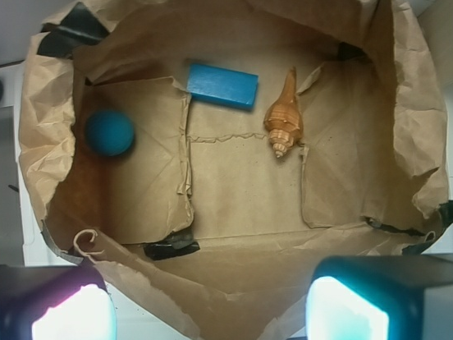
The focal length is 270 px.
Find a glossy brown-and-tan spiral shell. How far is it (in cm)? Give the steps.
Pixel: (284, 118)
Opposite edges: (265, 116), (300, 111)
Size in the image = sqrt((300 - 265)**2 + (116 - 111)**2) = 35 px
Real size ~ 3.0 cm
Distance = focal length * real size / size in the image = 270 * 3.0 / 35 = 23.1 cm
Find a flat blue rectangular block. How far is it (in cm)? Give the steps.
Pixel: (223, 85)
Opposite edges: (187, 79), (256, 93)
Size in the image = sqrt((256 - 187)**2 + (93 - 79)**2) = 70 px
Real size ~ 6.4 cm
Distance = focal length * real size / size in the image = 270 * 6.4 / 70 = 24.7 cm
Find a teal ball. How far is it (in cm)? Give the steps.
Pixel: (109, 134)
Opposite edges: (85, 133), (134, 133)
Size in the image = 134 - 85 = 49 px
Real size ~ 4.1 cm
Distance = focal length * real size / size in the image = 270 * 4.1 / 49 = 22.6 cm
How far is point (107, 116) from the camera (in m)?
0.231
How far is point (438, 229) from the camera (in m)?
0.129
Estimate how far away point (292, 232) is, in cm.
25.2
